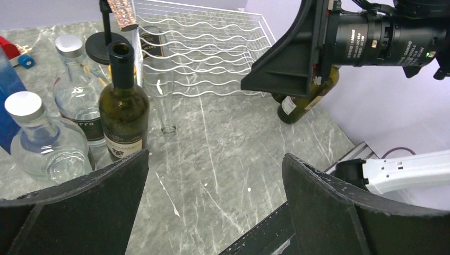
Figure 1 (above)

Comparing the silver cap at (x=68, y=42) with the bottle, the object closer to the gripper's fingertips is the bottle.
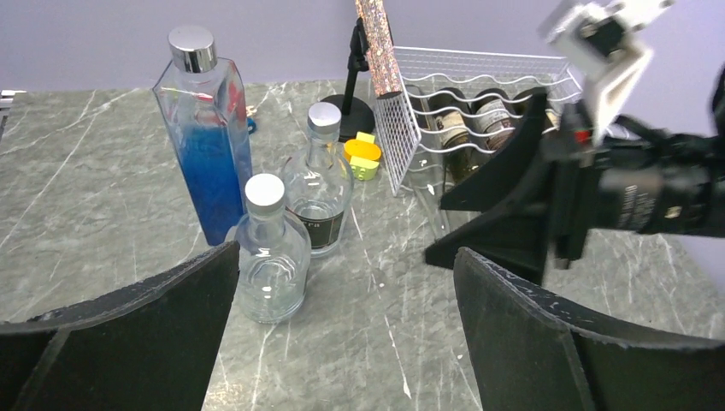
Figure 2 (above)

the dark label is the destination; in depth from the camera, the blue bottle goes farther
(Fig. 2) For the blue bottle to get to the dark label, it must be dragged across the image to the right.
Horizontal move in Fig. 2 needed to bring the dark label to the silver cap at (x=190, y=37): left.
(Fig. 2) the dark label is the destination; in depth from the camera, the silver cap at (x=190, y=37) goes farther
